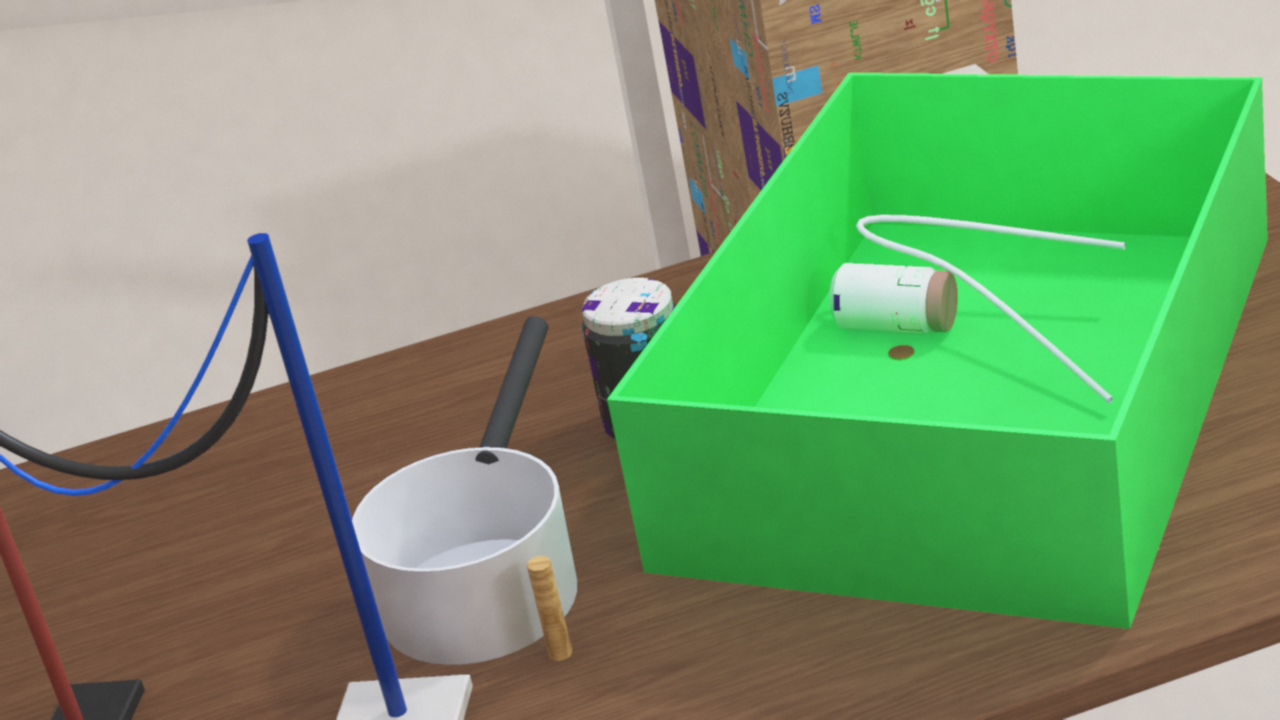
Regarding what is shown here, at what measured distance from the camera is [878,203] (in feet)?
7.341

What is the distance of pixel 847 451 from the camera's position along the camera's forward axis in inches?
65.17

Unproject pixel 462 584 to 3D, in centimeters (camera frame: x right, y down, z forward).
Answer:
(-13.8, 17.4, 170.1)

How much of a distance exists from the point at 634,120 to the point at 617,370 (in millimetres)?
1534

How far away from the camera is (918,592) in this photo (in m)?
1.702

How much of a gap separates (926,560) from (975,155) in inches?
23.96

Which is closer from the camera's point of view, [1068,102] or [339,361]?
[1068,102]

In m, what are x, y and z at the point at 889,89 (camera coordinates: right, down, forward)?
(0.246, -0.266, 2.162)

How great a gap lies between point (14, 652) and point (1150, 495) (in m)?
0.952

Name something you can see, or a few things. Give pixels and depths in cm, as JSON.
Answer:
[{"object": "jar", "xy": [893, 298], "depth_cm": 202.1}, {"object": "pot", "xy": [467, 527], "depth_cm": 187.2}]

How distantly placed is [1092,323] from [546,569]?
620mm

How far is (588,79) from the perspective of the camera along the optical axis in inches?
179.75

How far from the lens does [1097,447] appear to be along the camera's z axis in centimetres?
156.4

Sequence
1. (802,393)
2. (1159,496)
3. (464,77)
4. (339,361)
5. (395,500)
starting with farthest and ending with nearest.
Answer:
1. (464,77)
2. (339,361)
3. (802,393)
4. (395,500)
5. (1159,496)

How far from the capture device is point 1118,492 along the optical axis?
1.578 meters

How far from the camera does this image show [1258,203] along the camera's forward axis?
6.675ft

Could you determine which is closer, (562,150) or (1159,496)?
(1159,496)

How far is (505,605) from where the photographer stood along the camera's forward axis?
1.722 meters
